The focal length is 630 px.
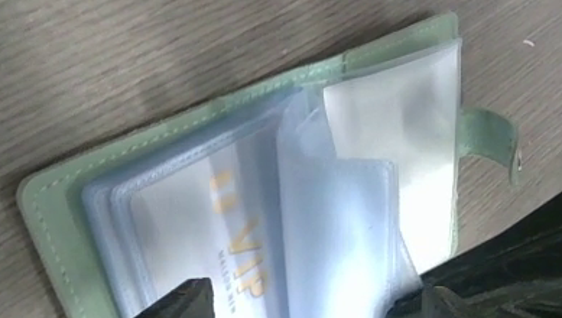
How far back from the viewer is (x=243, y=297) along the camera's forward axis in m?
0.180

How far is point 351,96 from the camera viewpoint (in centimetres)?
19.7

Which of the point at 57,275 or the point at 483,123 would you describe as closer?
the point at 57,275

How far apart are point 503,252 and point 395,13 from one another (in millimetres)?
91

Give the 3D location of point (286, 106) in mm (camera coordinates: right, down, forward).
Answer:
(2, -15, 182)

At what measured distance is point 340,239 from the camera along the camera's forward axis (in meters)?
0.166

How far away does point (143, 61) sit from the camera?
6.19 inches

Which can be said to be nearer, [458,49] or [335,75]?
[335,75]

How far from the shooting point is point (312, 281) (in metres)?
0.174

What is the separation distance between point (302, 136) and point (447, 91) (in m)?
0.073

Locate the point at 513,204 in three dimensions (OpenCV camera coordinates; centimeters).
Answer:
(11.9, 2.3, 30.9)

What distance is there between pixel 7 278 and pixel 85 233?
0.067 feet

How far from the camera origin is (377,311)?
0.576 feet

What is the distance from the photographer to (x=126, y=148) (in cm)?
15.9

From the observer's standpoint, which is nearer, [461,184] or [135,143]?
[135,143]

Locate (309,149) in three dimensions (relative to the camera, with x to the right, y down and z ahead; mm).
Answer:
(8, -2, 172)

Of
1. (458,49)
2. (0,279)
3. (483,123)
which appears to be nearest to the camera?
(0,279)

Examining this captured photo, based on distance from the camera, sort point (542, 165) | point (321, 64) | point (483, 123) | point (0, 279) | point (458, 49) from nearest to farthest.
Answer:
point (0, 279), point (321, 64), point (458, 49), point (483, 123), point (542, 165)

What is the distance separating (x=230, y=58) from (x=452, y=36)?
102 mm

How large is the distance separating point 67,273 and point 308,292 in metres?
0.065

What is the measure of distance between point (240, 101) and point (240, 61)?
1.1 cm

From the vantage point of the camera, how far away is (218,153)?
6.46 inches

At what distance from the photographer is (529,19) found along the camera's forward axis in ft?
0.889
